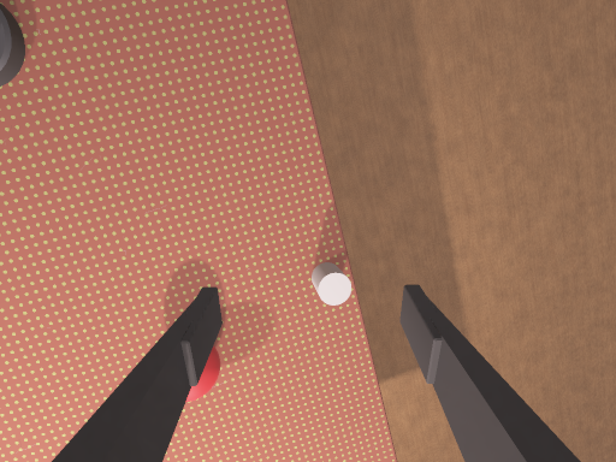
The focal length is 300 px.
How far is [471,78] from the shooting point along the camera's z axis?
3.652ft

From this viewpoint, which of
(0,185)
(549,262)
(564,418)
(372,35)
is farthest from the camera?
(564,418)

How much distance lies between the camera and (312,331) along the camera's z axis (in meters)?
0.392

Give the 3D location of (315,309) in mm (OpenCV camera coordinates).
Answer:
(10, 101, 388)

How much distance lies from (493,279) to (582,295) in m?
0.464

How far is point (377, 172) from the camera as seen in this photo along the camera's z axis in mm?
1115

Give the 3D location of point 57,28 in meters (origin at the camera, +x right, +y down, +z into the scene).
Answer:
(-0.247, -0.200, 0.298)

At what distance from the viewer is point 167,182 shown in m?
0.336

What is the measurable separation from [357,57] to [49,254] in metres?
1.047

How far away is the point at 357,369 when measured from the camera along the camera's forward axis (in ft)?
1.348

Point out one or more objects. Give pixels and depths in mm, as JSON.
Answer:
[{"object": "cylinder", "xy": [331, 284], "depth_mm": 338}]

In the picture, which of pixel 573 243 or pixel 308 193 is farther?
pixel 573 243

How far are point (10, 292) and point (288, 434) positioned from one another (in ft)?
1.222

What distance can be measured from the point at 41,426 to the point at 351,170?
3.245 ft

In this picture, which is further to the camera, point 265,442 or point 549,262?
point 549,262

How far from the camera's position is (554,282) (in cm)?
131.4

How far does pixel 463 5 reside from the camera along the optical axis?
1.067m

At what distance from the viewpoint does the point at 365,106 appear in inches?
42.13
